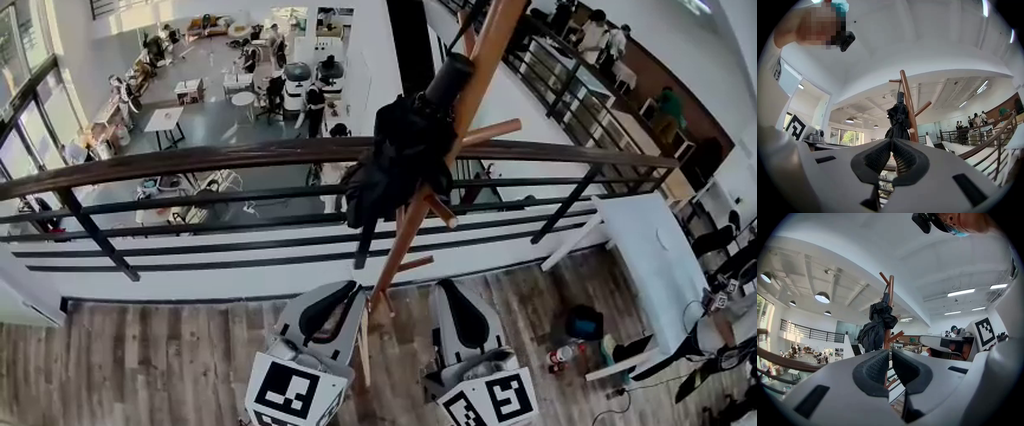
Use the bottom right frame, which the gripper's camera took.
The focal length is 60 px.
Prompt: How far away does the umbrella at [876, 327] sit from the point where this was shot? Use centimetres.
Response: 21.8 centimetres.

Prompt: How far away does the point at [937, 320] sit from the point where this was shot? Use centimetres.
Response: 492.9 centimetres.

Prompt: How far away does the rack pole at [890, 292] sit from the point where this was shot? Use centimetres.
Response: 33.7 centimetres.

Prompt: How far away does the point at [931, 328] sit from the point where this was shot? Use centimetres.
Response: 510.1 centimetres.

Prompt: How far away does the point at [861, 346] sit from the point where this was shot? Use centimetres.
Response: 592.8 centimetres.

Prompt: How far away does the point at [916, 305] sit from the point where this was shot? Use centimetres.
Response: 245.3 centimetres.

